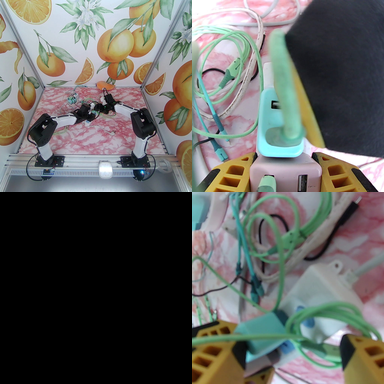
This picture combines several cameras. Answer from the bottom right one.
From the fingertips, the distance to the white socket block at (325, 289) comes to 4 cm.
